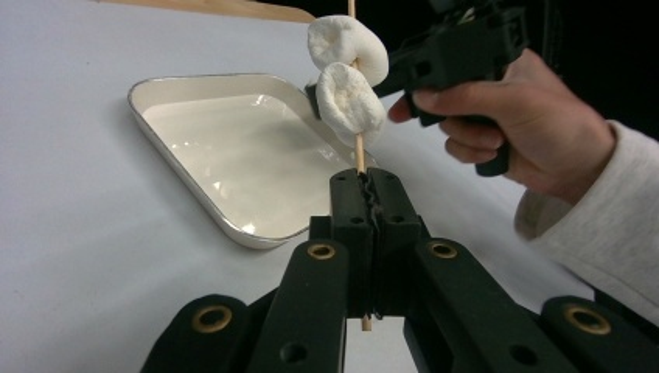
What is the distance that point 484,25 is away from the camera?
0.187 m

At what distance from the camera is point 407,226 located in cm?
7.9

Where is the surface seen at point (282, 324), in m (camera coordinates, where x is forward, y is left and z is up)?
(0.053, 0.008, -0.022)

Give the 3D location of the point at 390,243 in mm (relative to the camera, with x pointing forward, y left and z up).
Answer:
(80, -15, -13)

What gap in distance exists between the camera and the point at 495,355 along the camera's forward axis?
0.154 ft

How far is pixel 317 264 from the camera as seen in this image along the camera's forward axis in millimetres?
69

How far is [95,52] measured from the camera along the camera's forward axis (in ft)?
0.838

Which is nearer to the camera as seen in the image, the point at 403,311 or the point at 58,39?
the point at 403,311

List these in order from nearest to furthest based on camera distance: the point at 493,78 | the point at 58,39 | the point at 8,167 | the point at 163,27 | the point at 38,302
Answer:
the point at 38,302, the point at 8,167, the point at 493,78, the point at 58,39, the point at 163,27

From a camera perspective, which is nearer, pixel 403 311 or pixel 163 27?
pixel 403 311

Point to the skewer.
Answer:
[358, 151]

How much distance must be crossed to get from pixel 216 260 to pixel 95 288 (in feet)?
0.178

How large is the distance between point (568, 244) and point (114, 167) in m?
0.302

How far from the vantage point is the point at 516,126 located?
21.2cm

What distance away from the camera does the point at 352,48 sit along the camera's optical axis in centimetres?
15.1

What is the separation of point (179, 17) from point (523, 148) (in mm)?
352

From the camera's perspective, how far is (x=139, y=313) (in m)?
0.146

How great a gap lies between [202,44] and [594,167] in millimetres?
347
